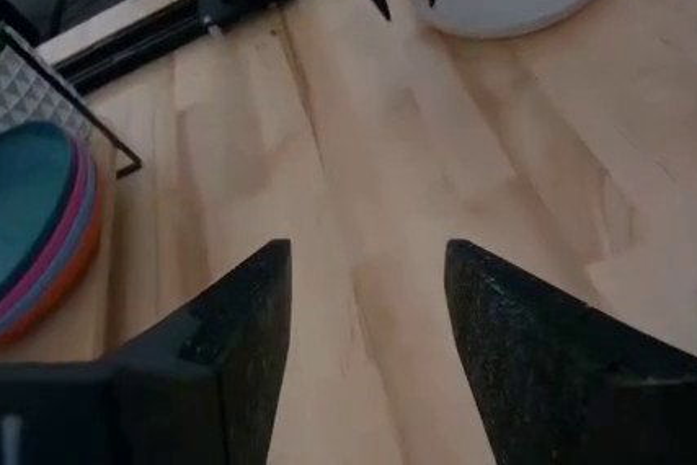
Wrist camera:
the orange plate @ (74, 271) forward separation from fingertips along the approach axis = 24 centimetres
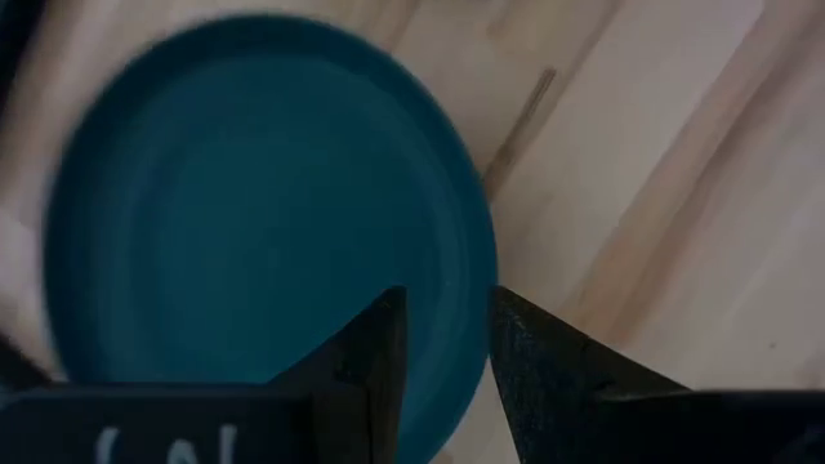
the blue plate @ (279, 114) forward separation from fingertips along the approach axis = 8 centimetres
